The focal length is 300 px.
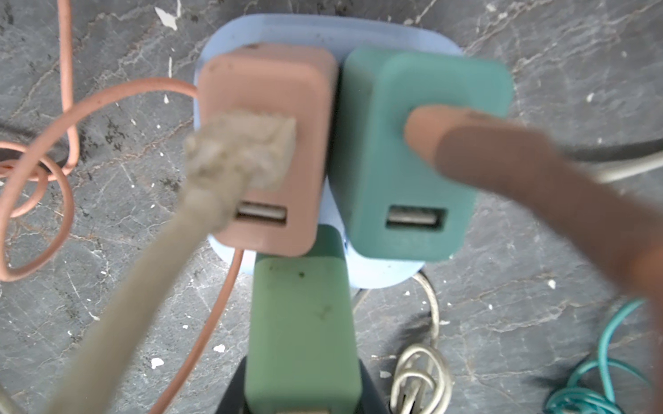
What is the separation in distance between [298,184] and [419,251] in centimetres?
3.0

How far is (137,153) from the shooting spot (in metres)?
0.136

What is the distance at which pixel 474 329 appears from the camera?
190mm

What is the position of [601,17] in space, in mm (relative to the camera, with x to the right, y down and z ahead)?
(99, -65, 119)

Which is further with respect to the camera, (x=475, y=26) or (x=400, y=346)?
(x=400, y=346)

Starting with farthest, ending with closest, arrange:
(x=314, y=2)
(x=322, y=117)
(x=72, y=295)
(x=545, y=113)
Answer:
1. (x=72, y=295)
2. (x=545, y=113)
3. (x=314, y=2)
4. (x=322, y=117)

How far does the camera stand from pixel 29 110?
0.126 meters

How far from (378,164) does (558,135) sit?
0.120m

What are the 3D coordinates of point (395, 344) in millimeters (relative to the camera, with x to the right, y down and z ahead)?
(39, 81, 196)

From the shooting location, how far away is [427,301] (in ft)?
0.590

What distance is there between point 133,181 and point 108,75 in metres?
0.047

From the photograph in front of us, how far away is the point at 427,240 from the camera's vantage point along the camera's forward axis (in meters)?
0.067

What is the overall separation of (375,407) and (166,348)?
0.185 m

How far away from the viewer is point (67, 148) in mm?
134

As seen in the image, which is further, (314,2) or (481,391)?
(481,391)

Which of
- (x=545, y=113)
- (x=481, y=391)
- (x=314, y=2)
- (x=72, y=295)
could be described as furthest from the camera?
(x=481, y=391)

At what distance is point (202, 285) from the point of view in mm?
174

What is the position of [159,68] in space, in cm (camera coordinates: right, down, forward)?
(-7.4, -5.5, 12.0)

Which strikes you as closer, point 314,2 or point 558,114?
point 314,2

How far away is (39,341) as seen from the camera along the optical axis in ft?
0.641

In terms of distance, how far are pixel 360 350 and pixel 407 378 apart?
0.038 metres

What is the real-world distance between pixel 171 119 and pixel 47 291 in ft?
0.481

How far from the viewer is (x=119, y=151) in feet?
0.445
